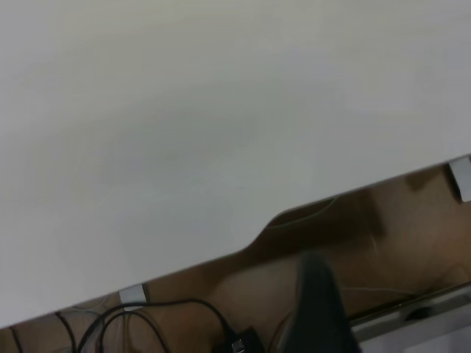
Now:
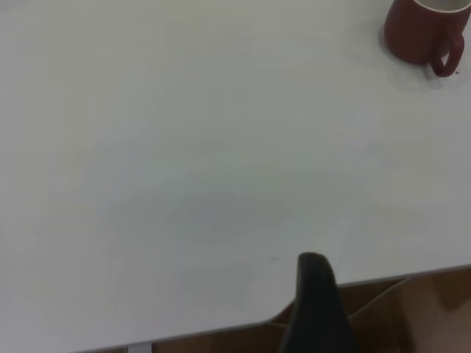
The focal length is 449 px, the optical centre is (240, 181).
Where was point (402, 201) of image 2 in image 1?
[363, 108]
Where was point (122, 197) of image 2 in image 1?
[67, 146]
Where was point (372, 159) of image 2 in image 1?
[329, 66]
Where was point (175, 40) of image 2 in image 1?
out of view
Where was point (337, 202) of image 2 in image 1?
[297, 119]
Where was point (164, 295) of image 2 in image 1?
[132, 242]
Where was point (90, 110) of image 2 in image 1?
[10, 50]
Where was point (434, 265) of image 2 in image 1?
[399, 169]
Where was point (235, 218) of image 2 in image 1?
[194, 152]
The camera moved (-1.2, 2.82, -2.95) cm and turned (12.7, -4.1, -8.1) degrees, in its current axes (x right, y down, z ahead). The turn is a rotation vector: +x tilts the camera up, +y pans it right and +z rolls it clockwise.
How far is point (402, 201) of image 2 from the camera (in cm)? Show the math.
In image 1: (363, 108)
Lens distortion: small
With the camera's turn undone = (363, 108) rotated by (-12.7, 4.1, 8.1) degrees = (399, 228)
Disparity in y = 228 − 201 = 27 px
Pixels from centre = 228 − 181 = 47 px
Depth = (focal length × move down − pixels from centre × move ahead) / disparity = (449 × 2.82 − 47 × (-2.95)) / 27 = (1266.18 − (-138.65)) / 27 = 1404.83 / 27 = 52.0 cm
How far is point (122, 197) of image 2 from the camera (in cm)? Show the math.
In image 1: (67, 146)
Lens distortion: small
With the camera's turn undone = (67, 146) rotated by (-12.7, 4.1, 8.1) degrees = (102, 224)
Disparity in y = 224 − 197 = 27 px
Pixels from centre = 224 − 181 = 43 px
Depth = (focal length × move down − pixels from centre × move ahead) / disparity = (449 × 2.82 − 43 × (-2.95)) / 27 = (1266.18 − (-126.85)) / 27 = 1393.03 / 27 = 51.6 cm
